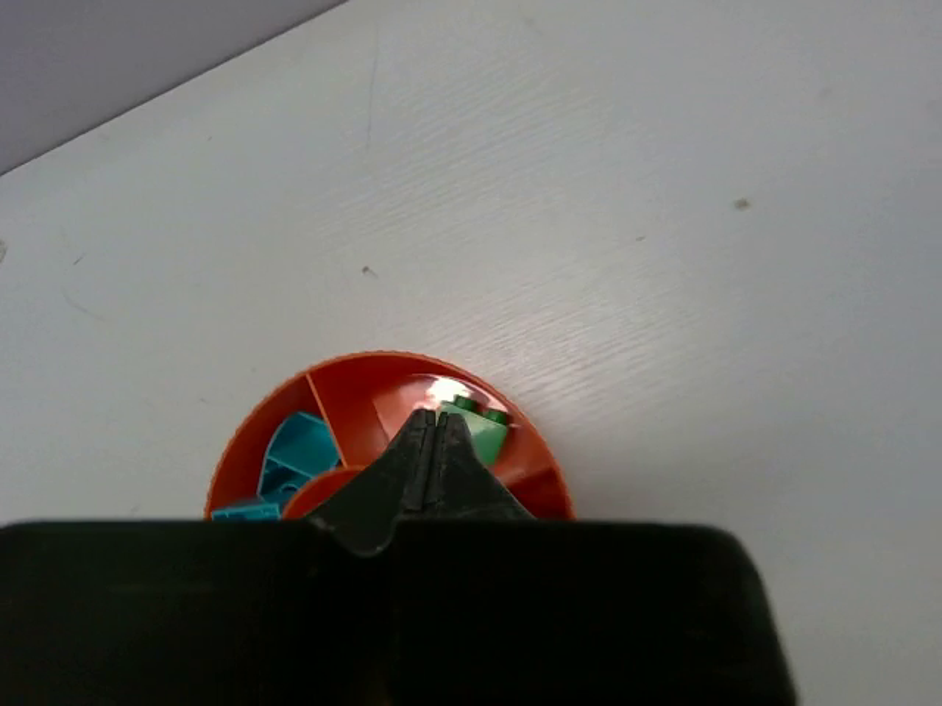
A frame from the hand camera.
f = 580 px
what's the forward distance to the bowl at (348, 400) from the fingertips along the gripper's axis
About 0.05 meters.

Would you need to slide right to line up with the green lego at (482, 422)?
Yes.

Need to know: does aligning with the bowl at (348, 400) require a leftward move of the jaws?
Yes.

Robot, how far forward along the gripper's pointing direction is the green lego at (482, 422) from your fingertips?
About 0.04 meters.

